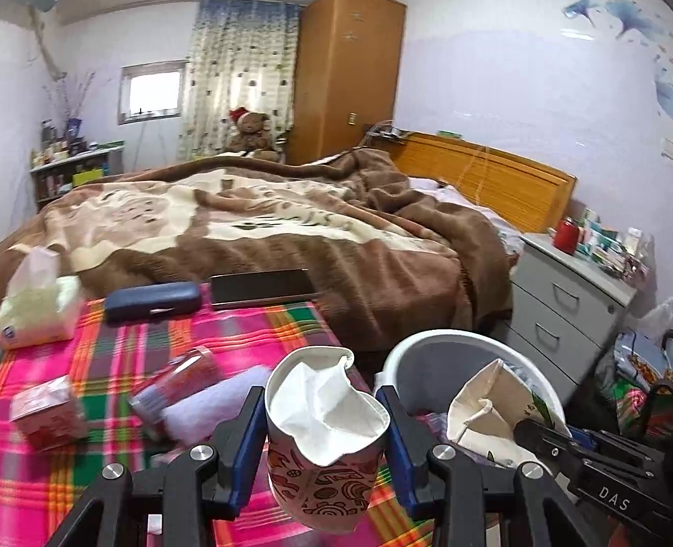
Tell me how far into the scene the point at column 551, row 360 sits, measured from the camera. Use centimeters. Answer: About 74.0 centimeters.
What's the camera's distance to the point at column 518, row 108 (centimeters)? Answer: About 114.9 centimeters.
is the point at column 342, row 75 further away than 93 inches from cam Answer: Nope.
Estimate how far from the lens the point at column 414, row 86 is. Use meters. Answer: About 1.790 meters.
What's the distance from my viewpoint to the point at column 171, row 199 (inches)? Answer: About 40.6 inches.
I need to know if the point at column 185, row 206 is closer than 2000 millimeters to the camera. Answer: Yep.
